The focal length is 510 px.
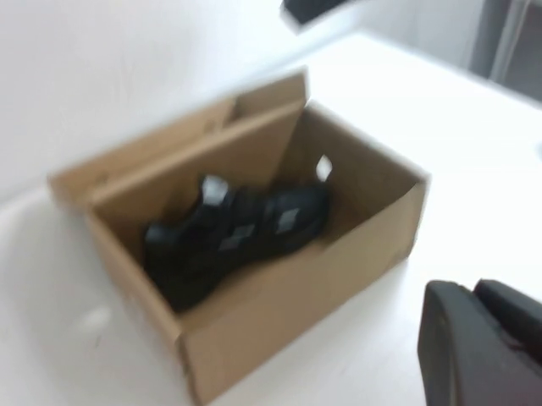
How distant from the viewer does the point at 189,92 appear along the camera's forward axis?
883 mm

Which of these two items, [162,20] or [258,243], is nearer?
[258,243]

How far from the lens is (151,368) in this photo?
558 millimetres

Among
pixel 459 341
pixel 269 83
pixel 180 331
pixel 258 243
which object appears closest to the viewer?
pixel 459 341

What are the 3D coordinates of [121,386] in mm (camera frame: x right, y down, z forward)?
(-154, 181, 545)

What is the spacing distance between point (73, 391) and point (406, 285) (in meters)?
0.393

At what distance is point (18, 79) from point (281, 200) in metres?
0.382

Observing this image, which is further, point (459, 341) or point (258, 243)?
point (258, 243)

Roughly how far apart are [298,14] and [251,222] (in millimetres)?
273

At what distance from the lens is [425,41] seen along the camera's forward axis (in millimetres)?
1317

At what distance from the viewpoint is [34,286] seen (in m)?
0.649

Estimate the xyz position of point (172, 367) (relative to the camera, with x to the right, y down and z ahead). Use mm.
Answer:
(-97, 156, 526)

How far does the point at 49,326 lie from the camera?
1.981 ft

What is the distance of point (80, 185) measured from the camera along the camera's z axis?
73.3 cm

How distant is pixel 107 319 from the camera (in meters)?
0.606

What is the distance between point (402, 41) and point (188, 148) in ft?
2.724

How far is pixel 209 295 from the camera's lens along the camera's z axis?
0.616 m

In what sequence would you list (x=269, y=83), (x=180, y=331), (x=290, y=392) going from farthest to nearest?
(x=269, y=83) → (x=290, y=392) → (x=180, y=331)

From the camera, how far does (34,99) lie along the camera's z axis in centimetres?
71.0

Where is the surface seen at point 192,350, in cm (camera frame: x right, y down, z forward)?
(-6.5, 11.8, 44.4)

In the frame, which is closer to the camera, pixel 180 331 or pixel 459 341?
pixel 459 341

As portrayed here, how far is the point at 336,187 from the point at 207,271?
0.216 m

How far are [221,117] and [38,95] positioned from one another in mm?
258
